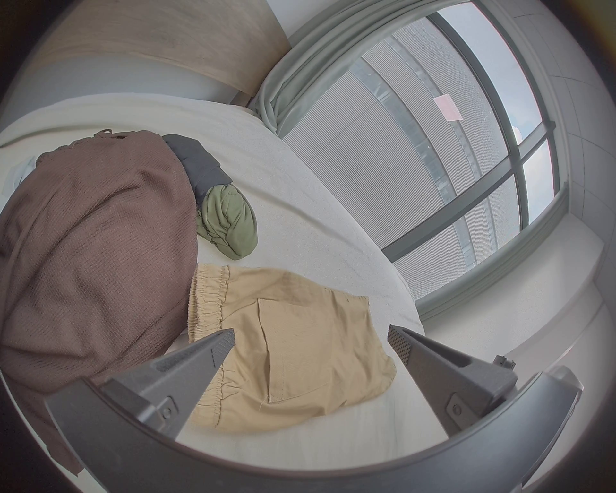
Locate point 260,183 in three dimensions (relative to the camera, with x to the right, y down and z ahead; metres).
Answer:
(-0.127, -0.169, 0.418)

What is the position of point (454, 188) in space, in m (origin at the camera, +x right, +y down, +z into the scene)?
(1.206, -0.478, 1.048)

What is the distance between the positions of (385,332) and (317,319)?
1.211 feet

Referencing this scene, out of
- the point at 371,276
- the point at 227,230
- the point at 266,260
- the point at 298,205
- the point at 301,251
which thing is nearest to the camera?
the point at 227,230

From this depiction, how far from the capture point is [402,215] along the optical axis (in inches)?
50.30

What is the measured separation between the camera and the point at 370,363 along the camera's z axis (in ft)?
0.990

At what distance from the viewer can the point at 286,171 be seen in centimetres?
63.8

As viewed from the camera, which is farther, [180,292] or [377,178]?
[377,178]

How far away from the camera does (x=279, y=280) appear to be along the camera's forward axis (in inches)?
8.70

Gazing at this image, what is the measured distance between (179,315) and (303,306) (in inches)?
7.08

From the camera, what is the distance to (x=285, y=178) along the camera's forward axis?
0.579m

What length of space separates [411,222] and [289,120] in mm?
1240

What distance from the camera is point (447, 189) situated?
1071 millimetres

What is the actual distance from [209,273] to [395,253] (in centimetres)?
149.5

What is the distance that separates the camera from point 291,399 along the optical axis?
14.5 cm

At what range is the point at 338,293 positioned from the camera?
14.72 inches

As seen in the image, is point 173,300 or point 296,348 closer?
point 173,300

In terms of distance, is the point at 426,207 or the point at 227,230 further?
the point at 426,207

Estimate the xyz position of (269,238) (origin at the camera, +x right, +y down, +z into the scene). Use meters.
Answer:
(-0.079, -0.018, 0.335)

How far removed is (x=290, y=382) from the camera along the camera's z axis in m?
0.154

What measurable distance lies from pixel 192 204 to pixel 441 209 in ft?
5.482

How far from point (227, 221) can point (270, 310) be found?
0.470ft

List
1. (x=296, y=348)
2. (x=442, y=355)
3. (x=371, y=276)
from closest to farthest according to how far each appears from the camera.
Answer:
(x=442, y=355) < (x=296, y=348) < (x=371, y=276)
